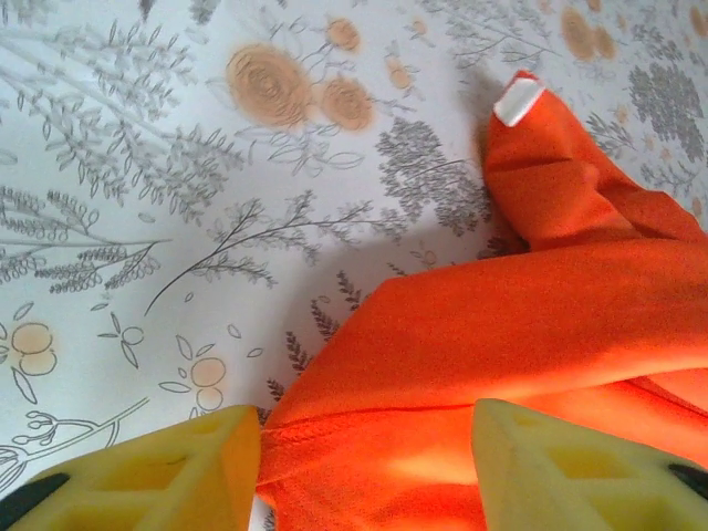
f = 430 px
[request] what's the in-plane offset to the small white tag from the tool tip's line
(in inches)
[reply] 3.4 inches to the right, 2.0 inches up
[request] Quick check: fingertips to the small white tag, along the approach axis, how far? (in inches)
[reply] approximately 7.2 inches
